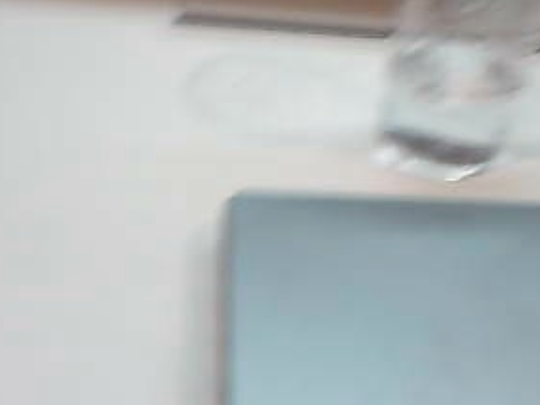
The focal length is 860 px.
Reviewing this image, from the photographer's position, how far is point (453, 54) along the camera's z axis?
40.1 centimetres

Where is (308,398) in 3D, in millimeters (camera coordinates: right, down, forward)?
(13, 64, 293)

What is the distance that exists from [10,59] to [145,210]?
0.532 ft

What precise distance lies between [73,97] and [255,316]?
0.675ft

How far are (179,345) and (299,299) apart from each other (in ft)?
0.157

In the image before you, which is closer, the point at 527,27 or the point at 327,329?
the point at 327,329

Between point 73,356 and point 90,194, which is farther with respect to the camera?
point 90,194

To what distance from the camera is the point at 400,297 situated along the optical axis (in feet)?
1.109

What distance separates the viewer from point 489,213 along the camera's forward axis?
0.388m

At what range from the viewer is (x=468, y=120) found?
42.3 cm

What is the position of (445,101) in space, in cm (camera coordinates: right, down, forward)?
(8.6, -4.9, 41.7)

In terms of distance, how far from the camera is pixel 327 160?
44.4cm

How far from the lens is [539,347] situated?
0.324 metres

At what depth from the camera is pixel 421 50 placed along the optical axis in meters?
0.409

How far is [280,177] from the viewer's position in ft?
1.405

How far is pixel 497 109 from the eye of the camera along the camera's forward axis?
0.421 m

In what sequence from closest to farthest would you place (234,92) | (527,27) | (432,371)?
(432,371) < (527,27) < (234,92)

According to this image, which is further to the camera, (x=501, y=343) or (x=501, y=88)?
(x=501, y=88)

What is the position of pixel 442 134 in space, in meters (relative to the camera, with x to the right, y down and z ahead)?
(0.086, -0.034, 0.430)

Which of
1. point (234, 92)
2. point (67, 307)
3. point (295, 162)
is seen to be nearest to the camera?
point (67, 307)

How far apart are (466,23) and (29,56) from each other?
259 millimetres

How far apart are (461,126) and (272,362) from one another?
0.584 ft

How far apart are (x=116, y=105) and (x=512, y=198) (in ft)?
0.702
